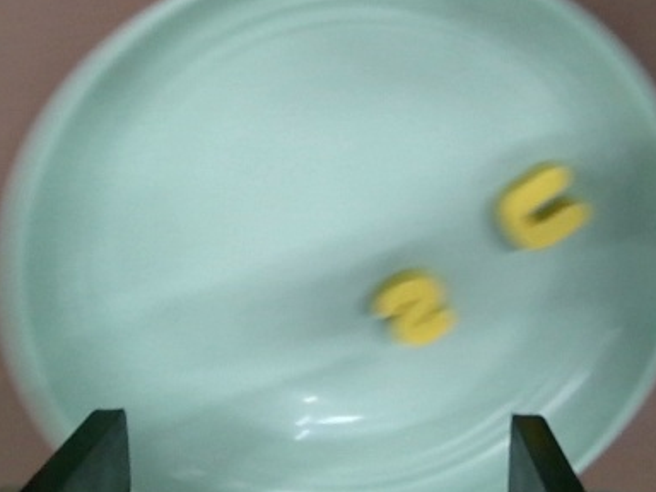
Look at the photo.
The side offset from the fingertips to the green plate located at (159, 204) works out to 5.1 cm to the left.
In gripper coordinates, the vertical delta from the gripper's pointing axis to the green plate located at (159, 204) is 5.1 cm up.
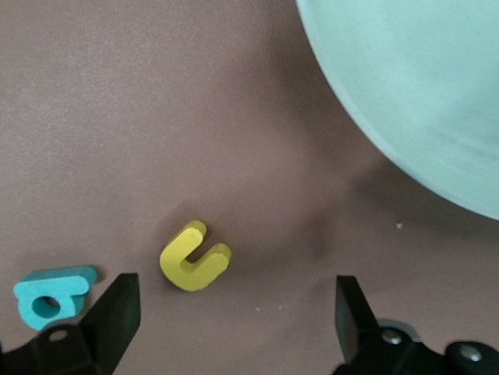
The side offset from the fingertips to the green plate located at (445, 56) works out to 7.5 cm to the right.
In gripper coordinates, the vertical delta from the gripper's pointing axis to the green plate located at (445, 56) is 9.4 cm up.
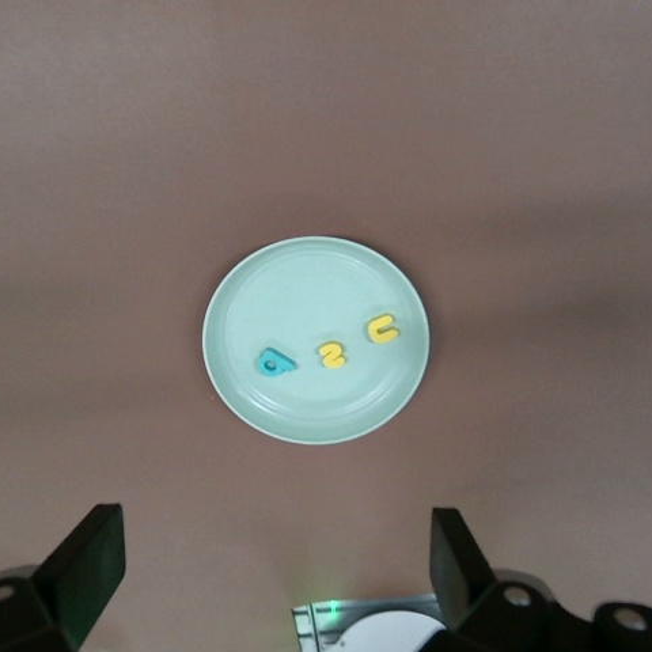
In gripper coordinates, the vertical delta from the gripper's pointing axis to the green plate located at (287, 292) is 5.6 cm up.
